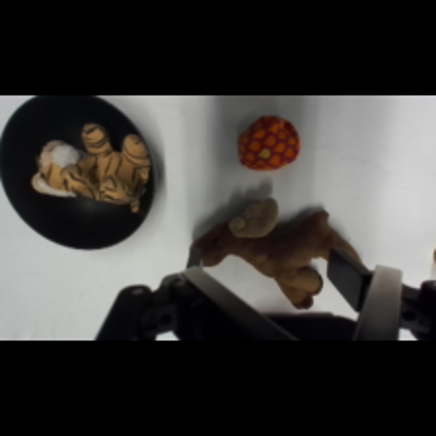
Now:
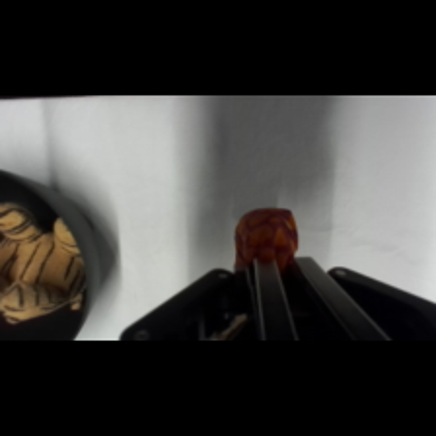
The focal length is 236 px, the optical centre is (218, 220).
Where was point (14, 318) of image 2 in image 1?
[110, 196]
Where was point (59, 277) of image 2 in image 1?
[129, 180]
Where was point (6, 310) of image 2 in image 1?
[106, 190]
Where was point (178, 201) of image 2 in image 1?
[210, 128]
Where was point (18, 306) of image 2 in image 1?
[113, 187]
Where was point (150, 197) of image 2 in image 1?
[189, 125]
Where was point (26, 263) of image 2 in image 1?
[105, 170]
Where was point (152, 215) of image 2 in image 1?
[191, 139]
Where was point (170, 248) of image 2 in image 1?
[204, 166]
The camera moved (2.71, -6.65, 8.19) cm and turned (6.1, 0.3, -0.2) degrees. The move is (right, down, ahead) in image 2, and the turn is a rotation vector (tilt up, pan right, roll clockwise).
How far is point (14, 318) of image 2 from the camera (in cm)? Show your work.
Match in image 1: (110, 196)
Lens distortion: small
Without the rotation = (110, 196) rotated by (-6.1, -0.3, 0.2) degrees = (109, 221)
Shift in y = 221 - 318 = -97 px
Pixels from centre = 221 - 220 = 1 px
Depth = (focal length * move down - pixels from centre * move ahead) / shift = (236 * (-6.65) - 1 * 8.19) / (-97) = (-1569.4 - 8.19) / (-97) = -1577.59 / (-97) = 16.3 cm
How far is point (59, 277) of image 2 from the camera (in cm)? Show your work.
Match in image 1: (129, 180)
Lens distortion: small
Without the rotation = (129, 180) rotated by (-6.1, -0.3, 0.2) degrees = (129, 205)
Shift in y = 205 - 277 = -72 px
Pixels from centre = 205 - 220 = -15 px
Depth = (focal length * move down - pixels from centre * move ahead) / shift = (236 * (-6.65) - (-15) * 8.19) / (-72) = (-1569.4 - (-122.85)) / (-72) = -1446.55 / (-72) = 20.1 cm
